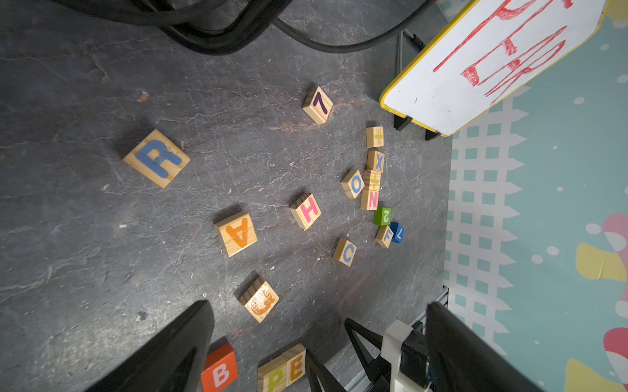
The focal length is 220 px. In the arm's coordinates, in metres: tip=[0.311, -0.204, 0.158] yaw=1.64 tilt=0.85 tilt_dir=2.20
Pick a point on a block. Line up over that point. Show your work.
Block: pixel (236, 233)
Spot straight below the gripper: (206, 243)
Offset right in the picture ≈ 0.022 m
Offset up in the picture ≈ 0.008 m
Picture right, in the arm's axes = (cos(yaw), sin(yaw)) = (cos(1.64), sin(1.64)) = (-0.069, 0.998)
Picture up, in the arm's axes = (-sin(yaw), cos(yaw)) = (-0.998, -0.069)
Move = offset right × picture right + offset up × picture up = 0.022 × (-0.069, 0.998) + 0.008 × (-0.998, -0.069) = (-0.010, 0.021) m
Target = tip + move = (0.311, -0.204) + (-0.010, 0.021) = (0.301, -0.183) m
Distance to move = √((-0.010)² + 0.021²) = 0.023 m
Already lined up (within 0.02 m)? 0.023 ≥ 0.02, so no
